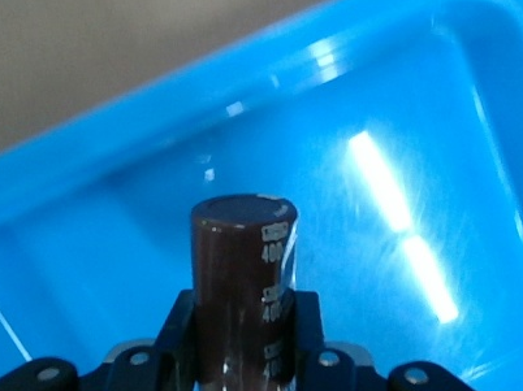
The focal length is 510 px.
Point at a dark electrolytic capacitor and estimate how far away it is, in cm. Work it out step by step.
Location: (243, 233)
Edges: (194, 315), (288, 315)
Size in pixels = 288 − 194 = 94 px
Physical size ≈ 2.5 cm
Depth = focal length × physical size ÷ size in pixels = 510 × 2.5 ÷ 94 = 13.6 cm
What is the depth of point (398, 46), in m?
0.19
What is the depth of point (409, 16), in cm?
16.1
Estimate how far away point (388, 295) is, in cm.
21.6
